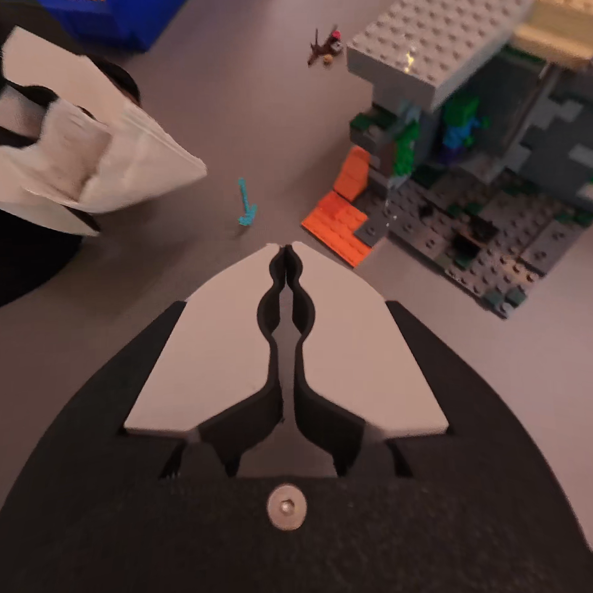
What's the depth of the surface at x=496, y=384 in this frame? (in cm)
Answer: 18.1 centimeters
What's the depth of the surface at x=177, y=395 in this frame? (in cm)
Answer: 7.1 centimeters
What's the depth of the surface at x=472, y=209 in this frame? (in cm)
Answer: 20.7 centimeters
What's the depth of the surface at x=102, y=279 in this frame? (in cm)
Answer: 24.2 centimeters
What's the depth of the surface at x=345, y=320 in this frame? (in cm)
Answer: 9.0 centimeters
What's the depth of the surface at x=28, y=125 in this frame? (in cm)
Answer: 18.3 centimeters
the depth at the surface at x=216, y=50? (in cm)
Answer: 30.5 centimeters
